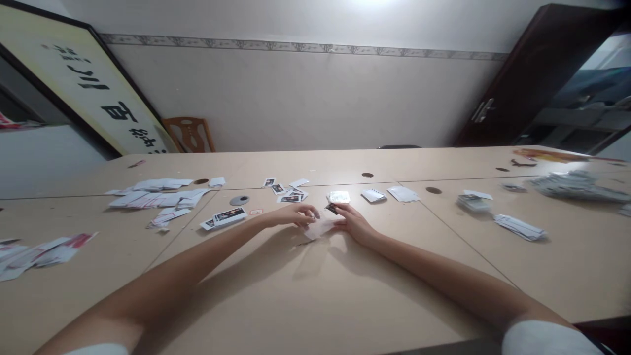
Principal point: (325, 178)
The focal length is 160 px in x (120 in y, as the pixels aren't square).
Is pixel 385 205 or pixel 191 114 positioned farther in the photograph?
pixel 191 114

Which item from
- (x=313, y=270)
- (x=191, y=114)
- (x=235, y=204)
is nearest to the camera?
(x=313, y=270)

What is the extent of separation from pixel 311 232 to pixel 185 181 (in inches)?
24.55

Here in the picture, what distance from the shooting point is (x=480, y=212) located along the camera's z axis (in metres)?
0.493

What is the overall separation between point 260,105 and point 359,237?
2092mm

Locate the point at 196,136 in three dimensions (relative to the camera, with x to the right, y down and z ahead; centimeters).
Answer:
(-153.1, -65.6, 184.7)

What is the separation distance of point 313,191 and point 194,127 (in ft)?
6.715

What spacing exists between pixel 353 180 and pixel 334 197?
161mm

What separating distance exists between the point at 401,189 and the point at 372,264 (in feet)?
1.279

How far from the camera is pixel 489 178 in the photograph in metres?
0.722

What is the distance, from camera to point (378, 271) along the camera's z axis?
0.308m

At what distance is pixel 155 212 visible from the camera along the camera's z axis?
483mm

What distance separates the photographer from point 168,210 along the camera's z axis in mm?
485

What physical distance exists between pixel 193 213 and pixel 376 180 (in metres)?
0.667

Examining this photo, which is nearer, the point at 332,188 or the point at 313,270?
the point at 313,270

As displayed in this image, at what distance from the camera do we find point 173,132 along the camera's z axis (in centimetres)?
184.2

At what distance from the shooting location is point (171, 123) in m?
1.765

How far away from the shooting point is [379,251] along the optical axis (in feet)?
1.081

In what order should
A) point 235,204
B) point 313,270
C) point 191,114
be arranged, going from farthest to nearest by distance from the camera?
point 191,114
point 235,204
point 313,270

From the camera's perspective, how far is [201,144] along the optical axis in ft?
6.260

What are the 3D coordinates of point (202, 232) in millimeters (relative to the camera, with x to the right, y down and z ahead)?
(-330, 195, 419)

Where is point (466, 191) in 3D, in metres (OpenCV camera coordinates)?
(0.554, 0.071, 0.615)
